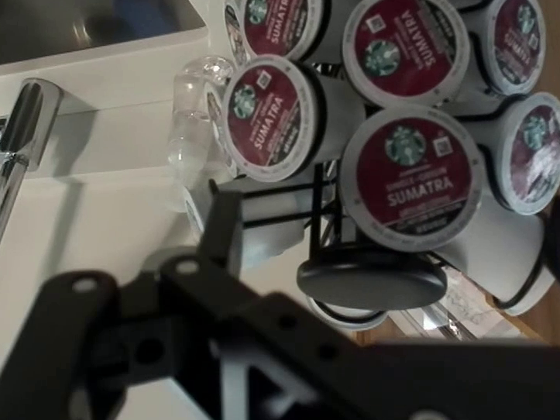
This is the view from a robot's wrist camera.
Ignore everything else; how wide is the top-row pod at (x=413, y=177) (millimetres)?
Width-wise, the top-row pod at (x=413, y=177) comes in at 49 millimetres.
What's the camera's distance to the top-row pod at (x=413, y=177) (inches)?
The distance between the lens and the top-row pod at (x=413, y=177) is 7.5 inches.
